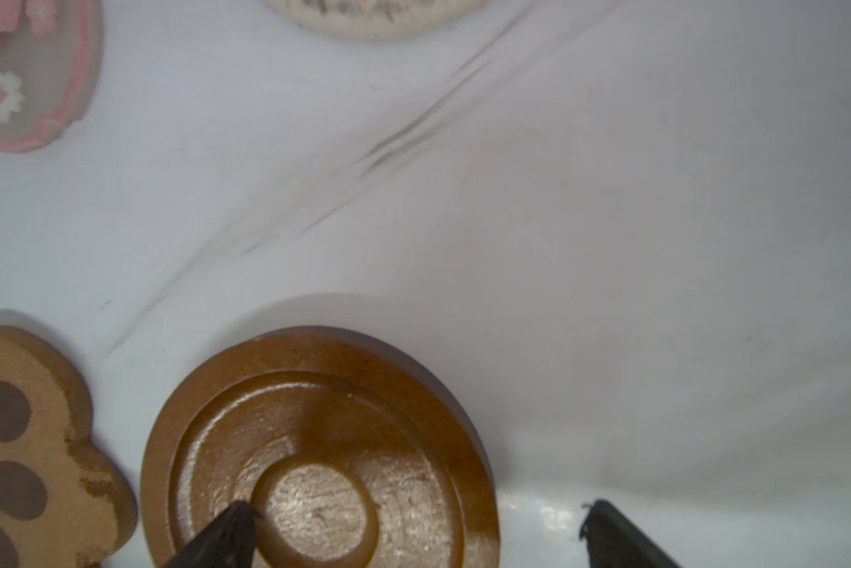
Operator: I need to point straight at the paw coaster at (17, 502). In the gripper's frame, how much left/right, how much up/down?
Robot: Go 5.3 inches to the left and 1.0 inches down.
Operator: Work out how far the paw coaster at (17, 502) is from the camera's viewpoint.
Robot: It's roughly 5.0 inches from the lens.
